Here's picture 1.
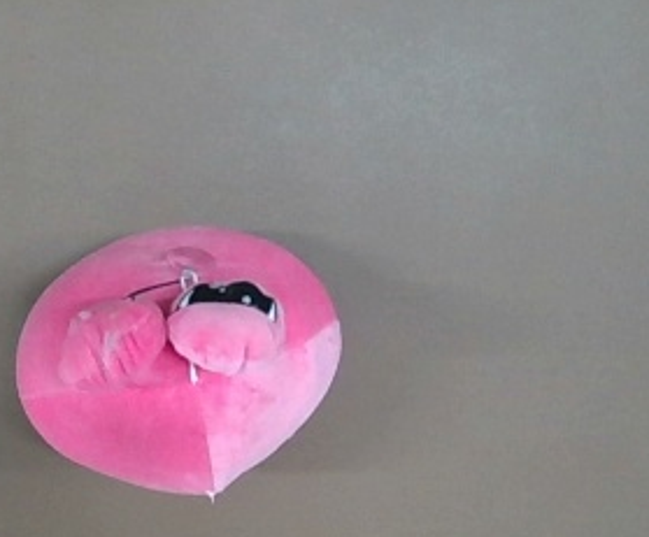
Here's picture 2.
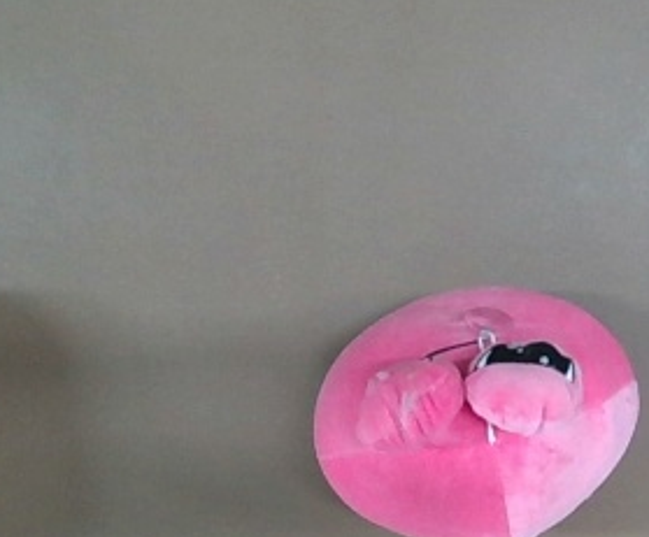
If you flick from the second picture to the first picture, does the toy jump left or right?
Left
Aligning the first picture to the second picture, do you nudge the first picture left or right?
Right
